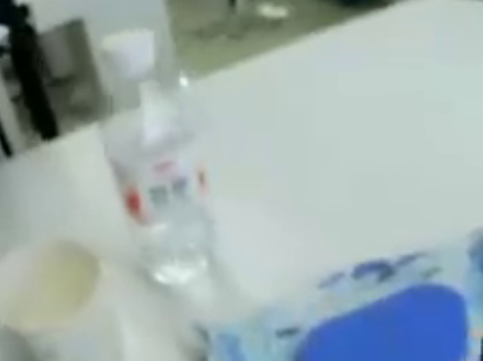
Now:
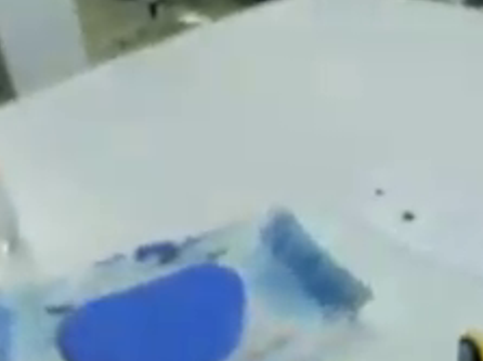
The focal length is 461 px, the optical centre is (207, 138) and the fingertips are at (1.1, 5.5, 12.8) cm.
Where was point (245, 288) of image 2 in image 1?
[467, 305]
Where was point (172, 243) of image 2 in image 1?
[386, 261]
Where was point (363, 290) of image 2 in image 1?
out of view
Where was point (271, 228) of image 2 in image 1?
[477, 247]
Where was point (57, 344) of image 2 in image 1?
out of view
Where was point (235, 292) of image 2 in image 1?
[458, 310]
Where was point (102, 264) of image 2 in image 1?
[325, 284]
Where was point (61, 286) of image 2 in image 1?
[286, 307]
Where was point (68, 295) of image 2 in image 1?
[295, 316]
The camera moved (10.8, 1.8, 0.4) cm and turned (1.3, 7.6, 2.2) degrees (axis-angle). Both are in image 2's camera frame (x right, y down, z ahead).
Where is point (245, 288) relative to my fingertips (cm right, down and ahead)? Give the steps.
Match in image 1: (467, 305)
Lens distortion: too large to triangulate
Depth by eye ~ 25.0 cm
Right of the camera ~ 2.2 cm
Down from the camera ~ 8.5 cm
Offset = (right, down, depth) - fingertips = (2.2, 8.5, 25.0) - (1.1, 5.5, 12.8) = (1.1, 3.0, 12.2) cm
If I closed now, would that point be between the fingertips? no
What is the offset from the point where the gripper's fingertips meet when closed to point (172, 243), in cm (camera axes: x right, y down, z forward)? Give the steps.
Match in image 1: (386, 261)
Lens distortion: too large to triangulate
Depth by eye ~ 29.8 cm
Right of the camera = (x - centre x) * depth / focal length = (172 - 207) * 29.8 / 461 = -2.3 cm
Down from the camera = (y - centre y) * depth / focal length = (243 - 138) * 29.8 / 461 = 6.8 cm
Offset = (right, down, depth) - fingertips = (-2.3, 6.8, 29.8) - (1.1, 5.5, 12.8) = (-3.4, 1.3, 17.0) cm
If I closed now, would that point be between the fingertips? no
